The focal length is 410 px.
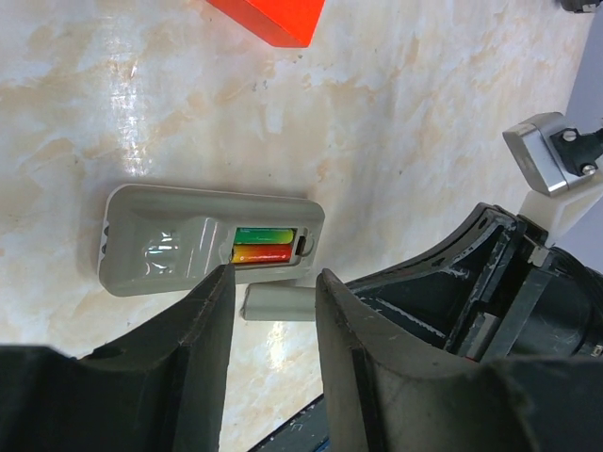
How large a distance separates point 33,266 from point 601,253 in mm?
812

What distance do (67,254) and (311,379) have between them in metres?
0.237

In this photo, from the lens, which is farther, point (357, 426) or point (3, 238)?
point (3, 238)

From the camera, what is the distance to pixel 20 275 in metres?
0.153

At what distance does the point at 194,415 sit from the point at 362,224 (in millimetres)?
258

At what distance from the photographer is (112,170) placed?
0.549ft

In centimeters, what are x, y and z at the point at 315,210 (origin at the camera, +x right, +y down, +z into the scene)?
(0.8, -0.9, 24.5)

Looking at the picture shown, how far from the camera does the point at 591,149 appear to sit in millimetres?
213

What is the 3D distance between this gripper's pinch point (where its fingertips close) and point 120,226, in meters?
0.068

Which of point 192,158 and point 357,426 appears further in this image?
point 192,158

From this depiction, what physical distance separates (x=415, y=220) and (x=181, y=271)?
0.847 ft

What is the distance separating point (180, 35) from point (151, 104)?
0.032 meters

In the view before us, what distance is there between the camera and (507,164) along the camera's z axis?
1.671 ft

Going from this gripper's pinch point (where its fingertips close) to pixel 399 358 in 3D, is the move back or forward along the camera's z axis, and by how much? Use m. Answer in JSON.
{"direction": "back", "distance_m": 0.077}

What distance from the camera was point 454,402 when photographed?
0.042 meters

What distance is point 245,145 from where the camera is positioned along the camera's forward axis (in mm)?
214

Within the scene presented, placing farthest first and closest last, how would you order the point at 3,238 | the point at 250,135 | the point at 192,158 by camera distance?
the point at 250,135
the point at 192,158
the point at 3,238

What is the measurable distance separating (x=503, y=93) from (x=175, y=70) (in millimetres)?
377

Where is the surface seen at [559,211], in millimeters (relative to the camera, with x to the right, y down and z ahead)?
(134, -8, 221)

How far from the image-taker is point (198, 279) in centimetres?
19.5

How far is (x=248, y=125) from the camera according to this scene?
0.694ft

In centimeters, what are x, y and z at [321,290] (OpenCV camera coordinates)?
(0.6, 1.9, 12.3)

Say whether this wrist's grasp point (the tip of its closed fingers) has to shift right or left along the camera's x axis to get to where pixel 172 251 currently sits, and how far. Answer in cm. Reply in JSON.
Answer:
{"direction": "left", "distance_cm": 4.6}

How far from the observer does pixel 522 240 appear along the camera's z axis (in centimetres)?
22.6

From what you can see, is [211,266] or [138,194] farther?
[211,266]

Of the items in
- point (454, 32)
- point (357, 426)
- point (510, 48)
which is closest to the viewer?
point (357, 426)

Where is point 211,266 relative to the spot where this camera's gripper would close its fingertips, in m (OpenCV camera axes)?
(-0.033, 0.000, 0.047)
